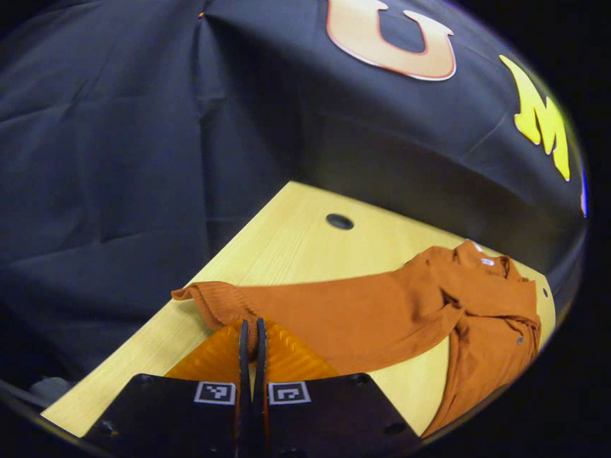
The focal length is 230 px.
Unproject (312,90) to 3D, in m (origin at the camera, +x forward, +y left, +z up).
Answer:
(0.373, -0.031, 0.308)

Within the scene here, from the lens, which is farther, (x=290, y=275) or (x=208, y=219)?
(x=208, y=219)

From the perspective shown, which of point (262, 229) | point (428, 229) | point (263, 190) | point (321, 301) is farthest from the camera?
point (263, 190)

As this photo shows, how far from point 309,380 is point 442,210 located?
52.6 centimetres

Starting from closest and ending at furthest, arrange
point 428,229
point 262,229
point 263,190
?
point 262,229
point 428,229
point 263,190

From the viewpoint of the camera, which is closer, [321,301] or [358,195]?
[321,301]

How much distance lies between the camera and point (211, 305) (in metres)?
0.16

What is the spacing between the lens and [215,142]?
1.512ft

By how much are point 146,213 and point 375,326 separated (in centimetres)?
50.3

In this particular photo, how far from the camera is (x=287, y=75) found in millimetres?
360

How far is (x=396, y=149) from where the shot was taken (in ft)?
1.35

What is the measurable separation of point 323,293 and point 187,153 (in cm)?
42.8

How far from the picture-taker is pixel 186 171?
0.44 metres

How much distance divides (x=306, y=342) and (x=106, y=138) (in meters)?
0.52

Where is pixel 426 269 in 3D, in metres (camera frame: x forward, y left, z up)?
(0.297, -0.181, -0.065)

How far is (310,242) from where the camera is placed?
0.33 m

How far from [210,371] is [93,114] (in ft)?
1.69

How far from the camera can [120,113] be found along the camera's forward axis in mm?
280

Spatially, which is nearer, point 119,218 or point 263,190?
point 119,218

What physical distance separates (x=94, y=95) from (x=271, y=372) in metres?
0.55

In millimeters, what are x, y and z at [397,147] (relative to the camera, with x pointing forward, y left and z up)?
(407, -193, 181)

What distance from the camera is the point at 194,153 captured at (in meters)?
0.43

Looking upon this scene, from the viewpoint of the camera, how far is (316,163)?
1.629ft
